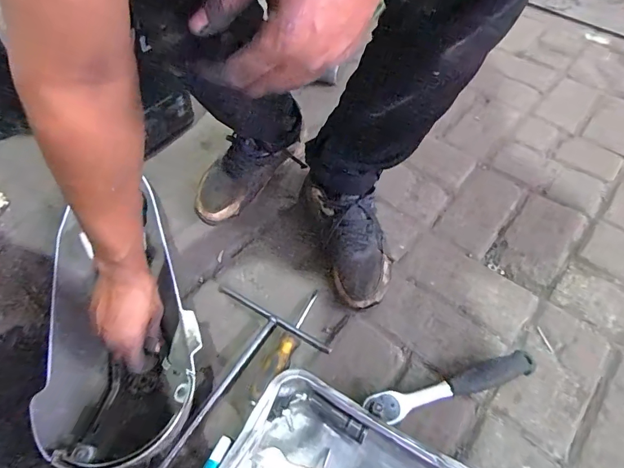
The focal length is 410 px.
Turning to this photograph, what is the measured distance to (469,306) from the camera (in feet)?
2.166

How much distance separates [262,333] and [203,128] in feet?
1.610

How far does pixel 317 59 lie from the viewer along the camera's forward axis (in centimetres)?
26.7

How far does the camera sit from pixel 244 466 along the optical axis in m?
0.509

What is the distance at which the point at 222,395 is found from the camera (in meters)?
0.555

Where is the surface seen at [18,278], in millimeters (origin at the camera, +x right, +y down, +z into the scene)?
(-479, 72, 650)

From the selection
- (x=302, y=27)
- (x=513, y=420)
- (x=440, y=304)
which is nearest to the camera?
(x=302, y=27)

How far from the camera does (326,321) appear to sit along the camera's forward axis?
631 mm

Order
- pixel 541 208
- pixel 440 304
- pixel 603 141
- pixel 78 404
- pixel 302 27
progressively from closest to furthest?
1. pixel 302 27
2. pixel 78 404
3. pixel 440 304
4. pixel 541 208
5. pixel 603 141

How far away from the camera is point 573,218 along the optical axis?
2.494 feet

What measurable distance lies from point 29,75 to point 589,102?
1097 mm

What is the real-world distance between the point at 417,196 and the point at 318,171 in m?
0.243

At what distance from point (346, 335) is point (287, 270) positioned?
143 mm

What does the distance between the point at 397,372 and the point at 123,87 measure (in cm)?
49.8

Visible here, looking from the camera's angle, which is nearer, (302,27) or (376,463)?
(302,27)

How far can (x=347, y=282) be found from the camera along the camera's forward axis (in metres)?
0.625

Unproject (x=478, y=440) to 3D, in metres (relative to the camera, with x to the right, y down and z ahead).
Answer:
(0.212, 0.263, 0.551)

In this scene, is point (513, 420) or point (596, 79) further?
point (596, 79)

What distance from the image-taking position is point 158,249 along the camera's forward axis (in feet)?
2.103

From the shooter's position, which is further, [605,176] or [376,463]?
[605,176]

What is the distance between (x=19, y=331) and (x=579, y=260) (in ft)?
2.940

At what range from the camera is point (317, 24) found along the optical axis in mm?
248

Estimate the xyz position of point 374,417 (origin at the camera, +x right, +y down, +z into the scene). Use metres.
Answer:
(0.077, 0.229, 0.532)
